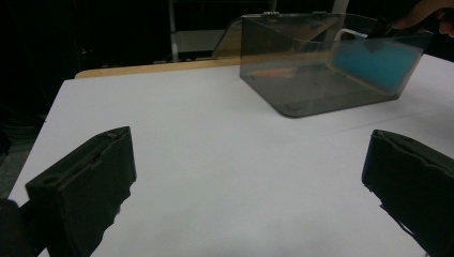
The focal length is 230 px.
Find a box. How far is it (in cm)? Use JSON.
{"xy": [320, 70], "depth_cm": 27.3}
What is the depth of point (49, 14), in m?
0.992
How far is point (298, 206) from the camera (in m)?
0.195
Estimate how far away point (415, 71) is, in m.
0.483
